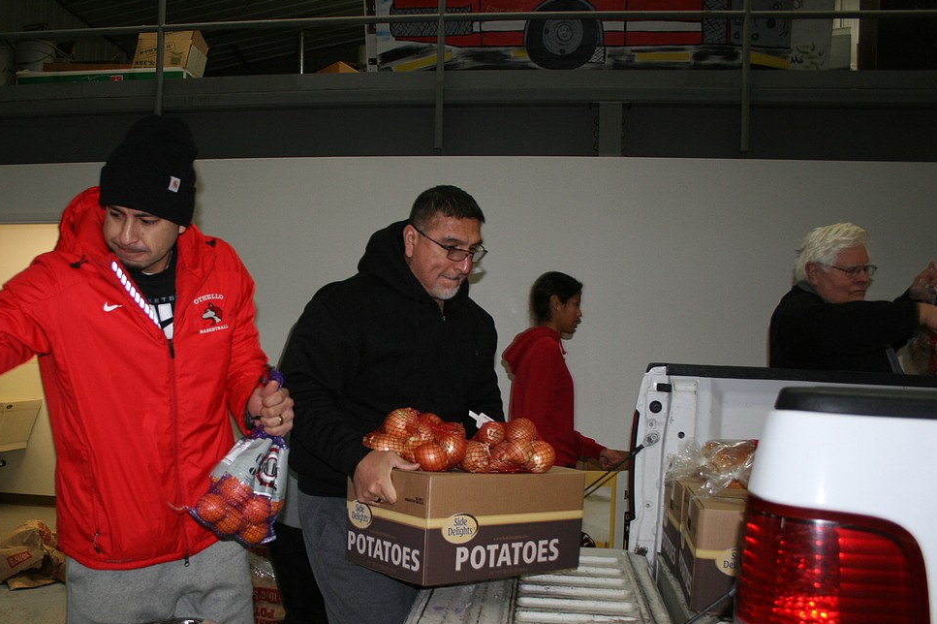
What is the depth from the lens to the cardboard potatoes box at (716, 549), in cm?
162.2
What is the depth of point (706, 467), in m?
1.94
